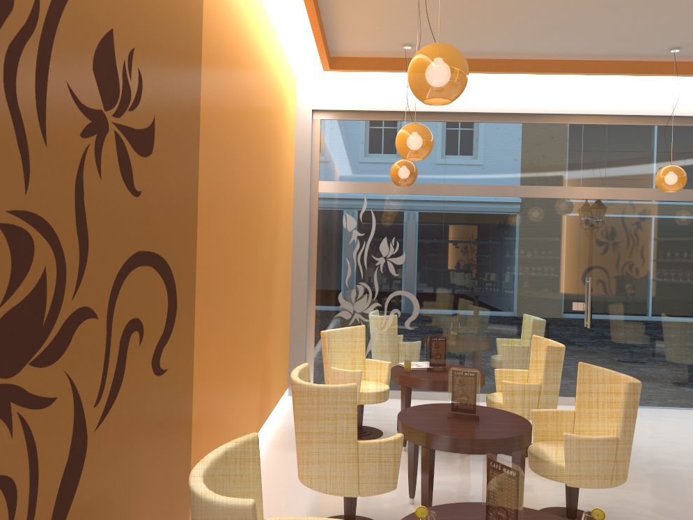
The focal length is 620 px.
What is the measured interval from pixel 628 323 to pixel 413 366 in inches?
126

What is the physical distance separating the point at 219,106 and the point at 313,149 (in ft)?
12.1

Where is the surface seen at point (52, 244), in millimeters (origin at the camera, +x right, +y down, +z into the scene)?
(-928, -49, 1950)

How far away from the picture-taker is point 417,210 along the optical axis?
297 inches

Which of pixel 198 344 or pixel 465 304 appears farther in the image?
pixel 465 304

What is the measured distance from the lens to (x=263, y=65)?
5.38m

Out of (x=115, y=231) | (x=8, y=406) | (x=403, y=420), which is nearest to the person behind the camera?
(x=8, y=406)

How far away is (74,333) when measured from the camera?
6.93 ft

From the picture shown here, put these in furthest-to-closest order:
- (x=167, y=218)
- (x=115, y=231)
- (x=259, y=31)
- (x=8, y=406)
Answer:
1. (x=259, y=31)
2. (x=167, y=218)
3. (x=115, y=231)
4. (x=8, y=406)

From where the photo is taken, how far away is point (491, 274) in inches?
296

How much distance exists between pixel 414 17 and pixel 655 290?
4.35m

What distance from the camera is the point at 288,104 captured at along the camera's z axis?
694 cm

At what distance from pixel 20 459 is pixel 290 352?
5768 millimetres

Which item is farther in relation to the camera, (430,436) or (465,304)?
(465,304)

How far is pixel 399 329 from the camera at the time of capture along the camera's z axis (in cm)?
757

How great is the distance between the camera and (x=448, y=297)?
7537mm

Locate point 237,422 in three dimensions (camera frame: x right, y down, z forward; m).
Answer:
(-0.84, 1.24, 4.72)

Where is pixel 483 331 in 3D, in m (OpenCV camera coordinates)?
(1.66, 0.87, 7.52)

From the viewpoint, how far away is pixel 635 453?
5.66m

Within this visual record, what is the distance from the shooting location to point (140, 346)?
8.90 feet

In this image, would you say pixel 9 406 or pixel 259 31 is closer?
pixel 9 406

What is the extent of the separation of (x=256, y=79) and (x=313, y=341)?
355cm

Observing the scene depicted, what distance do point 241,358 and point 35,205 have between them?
3.10 metres
